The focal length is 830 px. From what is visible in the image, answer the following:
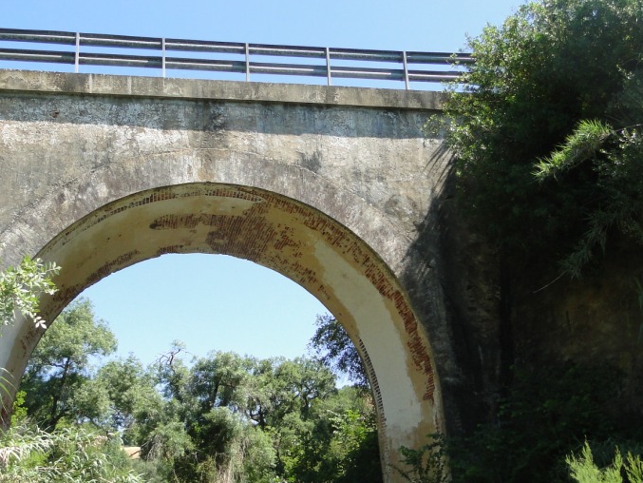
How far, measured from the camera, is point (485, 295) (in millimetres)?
10600

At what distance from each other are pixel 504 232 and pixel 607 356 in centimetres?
185

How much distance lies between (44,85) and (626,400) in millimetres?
7644

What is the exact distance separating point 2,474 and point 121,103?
17.8 feet

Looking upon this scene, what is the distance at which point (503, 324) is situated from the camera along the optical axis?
10.5 meters

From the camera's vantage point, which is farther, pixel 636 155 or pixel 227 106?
pixel 227 106

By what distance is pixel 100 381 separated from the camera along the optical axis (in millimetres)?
27139

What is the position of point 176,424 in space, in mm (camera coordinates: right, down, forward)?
(-4699, 5916, 26440)

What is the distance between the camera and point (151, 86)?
33.0 ft

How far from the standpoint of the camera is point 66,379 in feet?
87.1

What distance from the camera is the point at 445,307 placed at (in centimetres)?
1031

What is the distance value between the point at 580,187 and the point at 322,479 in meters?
6.97

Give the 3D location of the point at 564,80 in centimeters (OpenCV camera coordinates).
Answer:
(265, -176, 931)

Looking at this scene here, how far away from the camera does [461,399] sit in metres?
9.97

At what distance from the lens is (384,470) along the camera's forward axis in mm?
10900

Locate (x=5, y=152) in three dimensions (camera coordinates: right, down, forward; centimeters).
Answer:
(-365, -103, 941)

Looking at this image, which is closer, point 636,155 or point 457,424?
point 636,155

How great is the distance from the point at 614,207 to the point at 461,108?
8.37ft

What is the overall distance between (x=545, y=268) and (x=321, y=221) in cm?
284

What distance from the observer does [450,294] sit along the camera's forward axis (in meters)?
10.4

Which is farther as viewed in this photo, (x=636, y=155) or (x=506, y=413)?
(x=506, y=413)
